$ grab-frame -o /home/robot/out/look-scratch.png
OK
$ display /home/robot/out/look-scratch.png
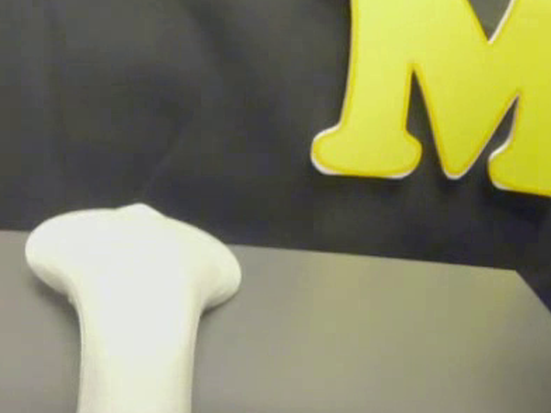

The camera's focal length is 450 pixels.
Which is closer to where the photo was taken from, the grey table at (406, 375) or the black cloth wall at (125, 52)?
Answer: The grey table
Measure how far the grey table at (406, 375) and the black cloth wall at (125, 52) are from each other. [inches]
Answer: 14.6 inches
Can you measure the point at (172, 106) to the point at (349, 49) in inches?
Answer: 7.3 inches
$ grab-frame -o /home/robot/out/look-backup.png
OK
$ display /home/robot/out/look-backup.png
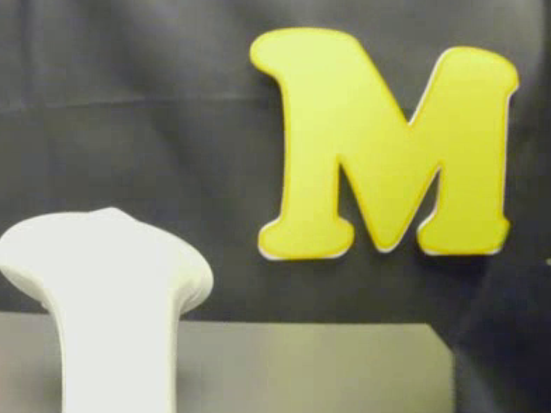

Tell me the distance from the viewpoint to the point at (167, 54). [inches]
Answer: 19.3 inches
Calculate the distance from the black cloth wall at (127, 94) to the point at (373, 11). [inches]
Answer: 13.1 inches
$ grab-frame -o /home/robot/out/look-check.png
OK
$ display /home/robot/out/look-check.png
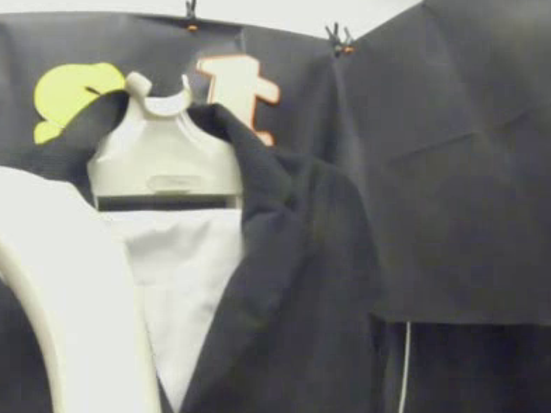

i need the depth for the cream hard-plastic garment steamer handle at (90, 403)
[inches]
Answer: 3.7 inches
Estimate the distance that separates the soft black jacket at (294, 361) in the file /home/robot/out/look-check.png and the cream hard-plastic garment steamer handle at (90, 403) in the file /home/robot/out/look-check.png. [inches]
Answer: 10.8 inches
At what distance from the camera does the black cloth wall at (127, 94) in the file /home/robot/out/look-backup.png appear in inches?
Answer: 19.3 inches
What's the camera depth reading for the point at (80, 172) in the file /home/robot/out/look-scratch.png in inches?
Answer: 16.5 inches
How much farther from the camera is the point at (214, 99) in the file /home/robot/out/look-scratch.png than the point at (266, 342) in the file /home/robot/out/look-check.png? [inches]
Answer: 3.3 inches
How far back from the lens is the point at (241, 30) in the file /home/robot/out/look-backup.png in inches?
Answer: 19.7 inches
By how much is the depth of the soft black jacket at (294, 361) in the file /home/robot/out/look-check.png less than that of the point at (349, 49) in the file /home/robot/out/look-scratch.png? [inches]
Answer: 2.8 inches
